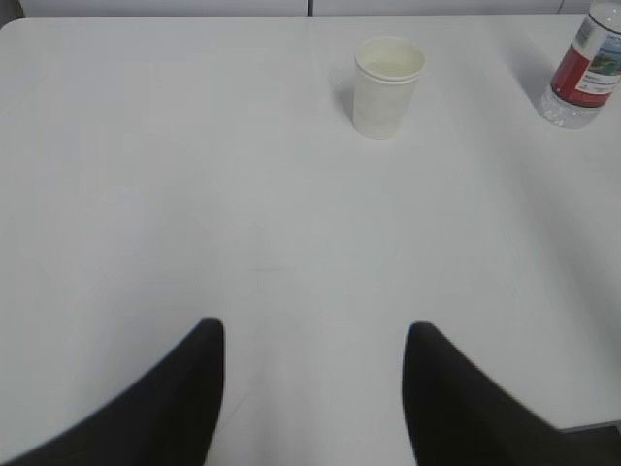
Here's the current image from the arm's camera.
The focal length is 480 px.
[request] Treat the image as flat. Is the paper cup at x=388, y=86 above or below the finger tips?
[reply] Above.
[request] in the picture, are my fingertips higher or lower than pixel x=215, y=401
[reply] Higher.
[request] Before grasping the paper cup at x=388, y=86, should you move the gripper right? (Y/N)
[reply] Y.
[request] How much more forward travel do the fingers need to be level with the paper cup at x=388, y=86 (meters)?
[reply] 0.369 meters.
